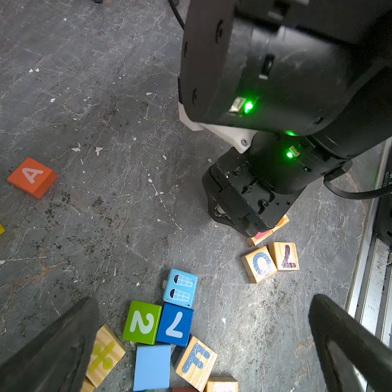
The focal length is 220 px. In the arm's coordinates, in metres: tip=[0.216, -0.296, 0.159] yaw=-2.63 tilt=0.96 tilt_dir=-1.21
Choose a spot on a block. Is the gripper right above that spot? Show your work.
Block: at (32, 176)
Where the gripper would land: (175, 308)
Offset right in the image ≈ -0.154 m
Offset up in the image ≈ 0.113 m
Image right, in the arm's axes = (cos(yaw), sin(yaw)) = (cos(-2.63), sin(-2.63)) = (-0.872, -0.490)
Image up, in the arm's axes = (-sin(yaw), cos(yaw)) = (0.490, -0.872)
Move = offset right * image right + offset up * image up = -0.154 * (-0.872, -0.490) + 0.113 * (0.490, -0.872) = (0.190, -0.023) m
Target = tip + move = (0.216, -0.296) + (0.190, -0.023) = (0.406, -0.319) m
Length of the move = sqrt(0.190^2 + (-0.023)^2) = 0.191 m
Lined up (within 0.02 m)? 0.191 >= 0.02, so no
